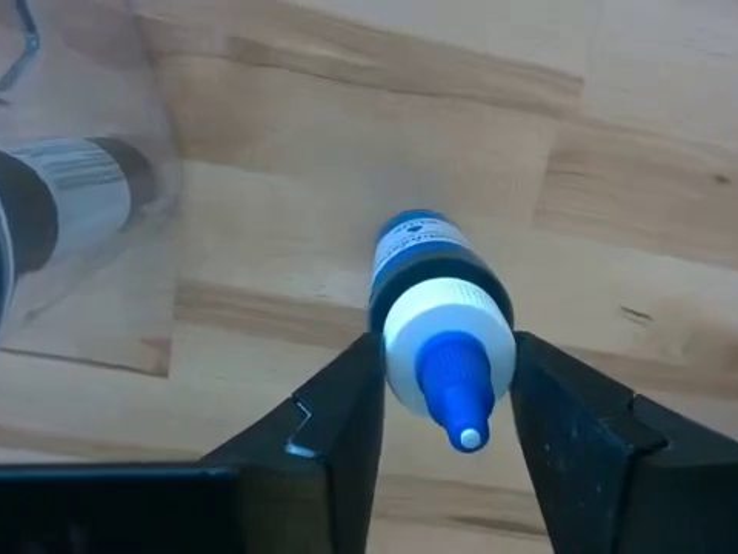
depth of pixel [355, 137]
a) 180 millimeters b) 119 millimeters
a

depth of the blue food coloring bottle @ [435, 314]
a) 28 millimeters b) 15 millimeters c) 94 millimeters d) 51 millimeters
c

depth of pixel [366, 225]
a) 51 millimeters b) 189 millimeters c) 98 millimeters
b

